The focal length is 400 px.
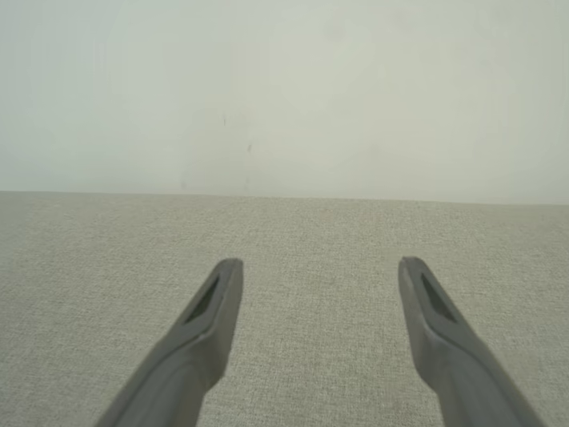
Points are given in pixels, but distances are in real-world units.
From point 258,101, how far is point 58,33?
28.2cm

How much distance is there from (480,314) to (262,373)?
14.3 centimetres

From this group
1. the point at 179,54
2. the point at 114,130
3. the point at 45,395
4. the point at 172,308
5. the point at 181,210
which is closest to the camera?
the point at 45,395

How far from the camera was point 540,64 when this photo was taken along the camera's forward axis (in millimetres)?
446

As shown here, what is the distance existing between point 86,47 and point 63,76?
0.060 metres

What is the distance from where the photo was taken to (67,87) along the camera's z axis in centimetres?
60.1

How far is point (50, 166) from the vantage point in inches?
26.72

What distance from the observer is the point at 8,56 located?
1.962 ft

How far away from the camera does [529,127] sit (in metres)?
0.482

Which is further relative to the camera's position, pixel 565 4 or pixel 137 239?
pixel 565 4

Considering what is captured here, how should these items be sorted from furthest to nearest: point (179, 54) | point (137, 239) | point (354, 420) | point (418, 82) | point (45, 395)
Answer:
point (179, 54) → point (418, 82) → point (137, 239) → point (45, 395) → point (354, 420)

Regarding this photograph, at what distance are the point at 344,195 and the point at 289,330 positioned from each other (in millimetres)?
373

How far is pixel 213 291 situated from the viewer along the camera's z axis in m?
0.096

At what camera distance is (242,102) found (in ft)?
1.825

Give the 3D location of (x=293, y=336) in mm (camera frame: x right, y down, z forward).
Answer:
(5, 75, 237)

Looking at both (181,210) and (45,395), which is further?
(181,210)

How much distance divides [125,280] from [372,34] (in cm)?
39.1

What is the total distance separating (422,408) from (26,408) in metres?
0.207

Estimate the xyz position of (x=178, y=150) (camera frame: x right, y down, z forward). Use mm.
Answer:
(-157, -94, 614)

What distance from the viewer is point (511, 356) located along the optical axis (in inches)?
8.30

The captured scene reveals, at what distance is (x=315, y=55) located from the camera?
50.5 cm

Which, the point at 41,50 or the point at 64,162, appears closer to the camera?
the point at 41,50

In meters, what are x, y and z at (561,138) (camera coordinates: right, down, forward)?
(0.364, -0.099, 0.479)
